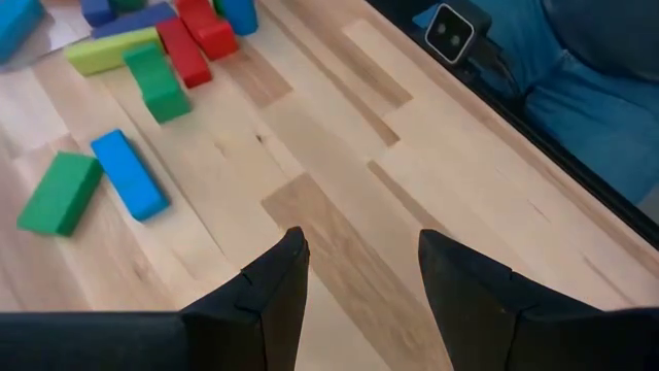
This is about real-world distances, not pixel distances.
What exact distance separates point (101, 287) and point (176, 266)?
0.050 m

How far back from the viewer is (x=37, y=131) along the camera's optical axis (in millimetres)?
271

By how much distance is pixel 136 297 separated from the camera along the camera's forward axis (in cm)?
22.6

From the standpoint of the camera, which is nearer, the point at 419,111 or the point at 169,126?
the point at 169,126

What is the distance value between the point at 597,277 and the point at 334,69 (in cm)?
28.6

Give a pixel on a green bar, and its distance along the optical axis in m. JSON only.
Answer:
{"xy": [60, 193], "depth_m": 0.236}

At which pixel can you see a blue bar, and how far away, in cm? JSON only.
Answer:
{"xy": [128, 172], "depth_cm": 24.8}

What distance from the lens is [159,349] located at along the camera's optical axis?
0.118 ft

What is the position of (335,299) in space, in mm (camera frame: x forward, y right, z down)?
(236, 2, 78)

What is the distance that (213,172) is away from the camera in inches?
10.61

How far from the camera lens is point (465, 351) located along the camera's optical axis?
0.077 metres

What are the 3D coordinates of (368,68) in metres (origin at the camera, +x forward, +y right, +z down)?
(0.329, 0.035, -0.119)

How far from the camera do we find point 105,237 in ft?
0.790

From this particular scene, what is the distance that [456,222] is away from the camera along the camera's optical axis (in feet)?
0.882

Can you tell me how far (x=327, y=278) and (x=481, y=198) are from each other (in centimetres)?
14.6

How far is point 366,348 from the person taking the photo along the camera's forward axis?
224 millimetres

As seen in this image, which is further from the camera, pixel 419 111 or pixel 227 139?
pixel 419 111

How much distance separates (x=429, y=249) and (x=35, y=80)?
36.8 centimetres
